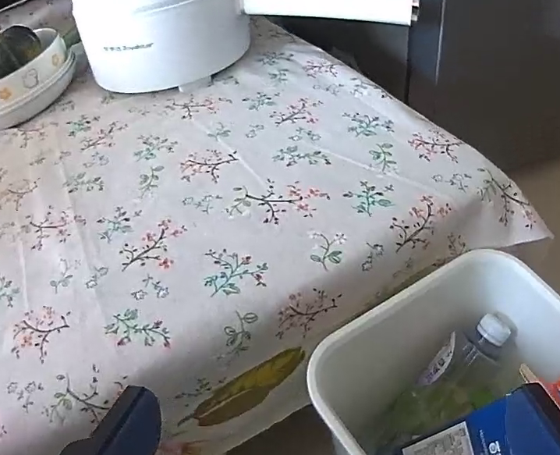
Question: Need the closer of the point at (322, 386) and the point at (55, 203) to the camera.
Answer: point at (322, 386)

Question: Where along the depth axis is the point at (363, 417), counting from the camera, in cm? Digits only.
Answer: 46.5

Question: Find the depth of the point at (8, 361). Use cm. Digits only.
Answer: 31.8

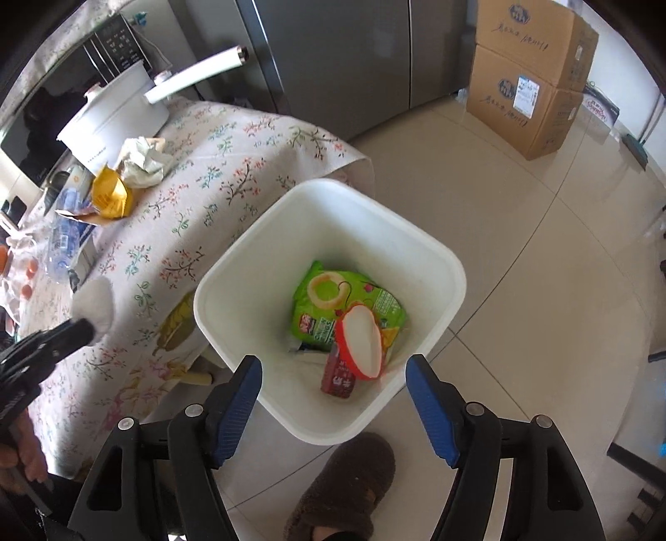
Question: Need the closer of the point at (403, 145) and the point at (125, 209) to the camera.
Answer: point at (125, 209)

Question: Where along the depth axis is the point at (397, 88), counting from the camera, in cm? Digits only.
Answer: 54.5

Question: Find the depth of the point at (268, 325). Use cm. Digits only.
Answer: 39.6

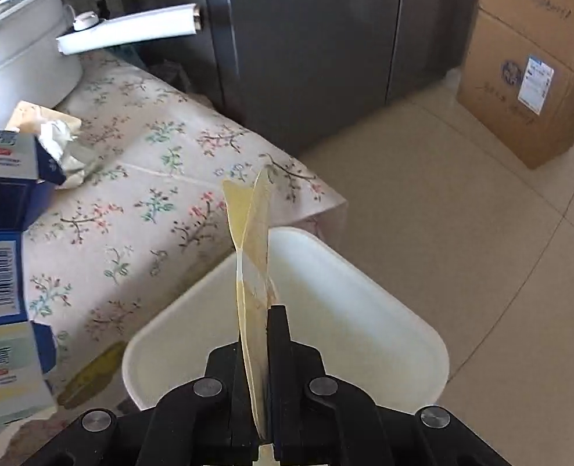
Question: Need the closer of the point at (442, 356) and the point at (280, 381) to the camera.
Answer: point at (280, 381)

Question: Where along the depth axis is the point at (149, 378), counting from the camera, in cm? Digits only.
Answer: 29.2

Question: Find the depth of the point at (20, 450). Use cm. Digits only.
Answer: 24.8

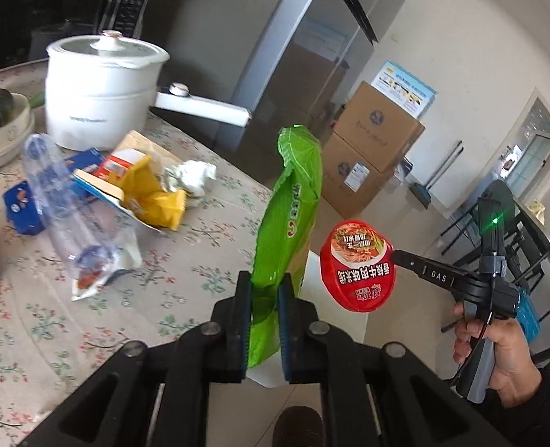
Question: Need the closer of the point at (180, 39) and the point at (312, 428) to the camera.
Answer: point at (312, 428)

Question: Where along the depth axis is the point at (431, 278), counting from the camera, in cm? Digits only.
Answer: 20.8

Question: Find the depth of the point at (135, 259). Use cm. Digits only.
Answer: 22.8

